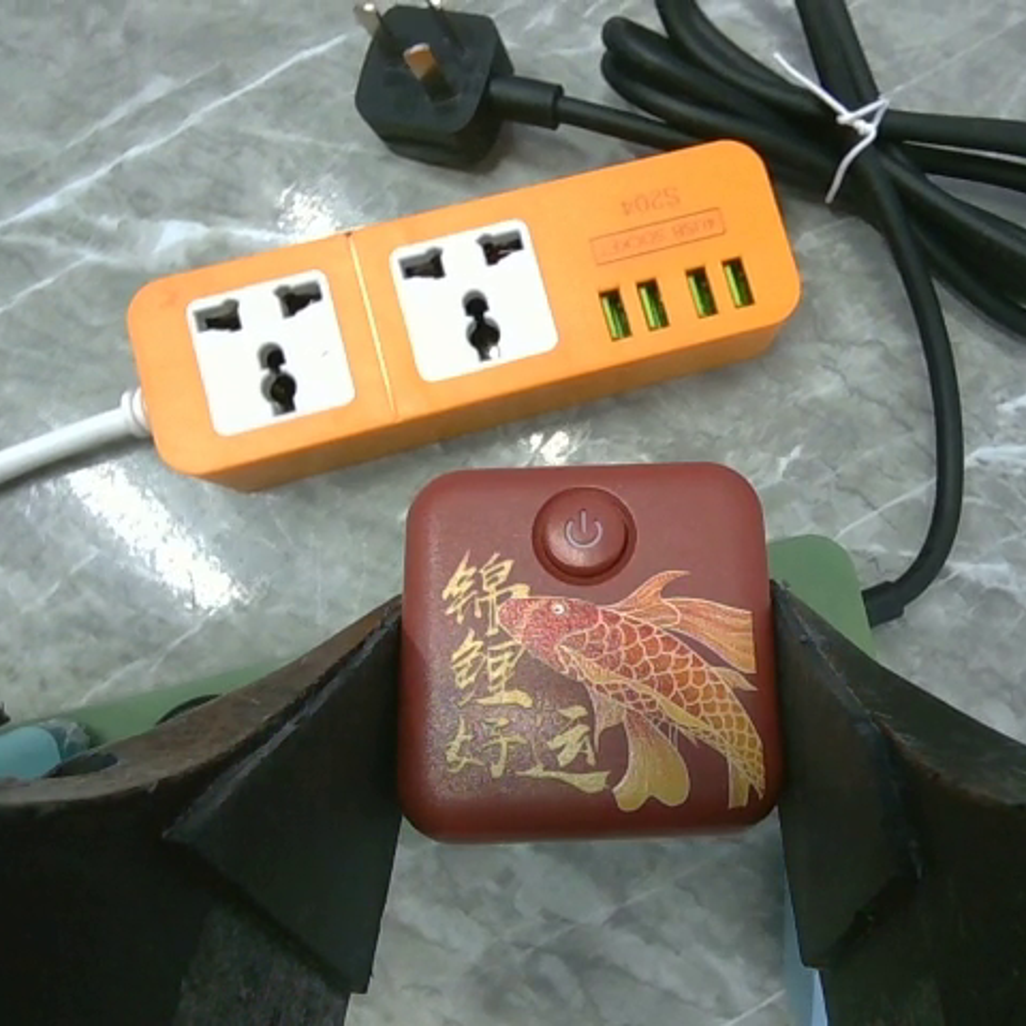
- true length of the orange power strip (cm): 15.9
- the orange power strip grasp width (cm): 5.4
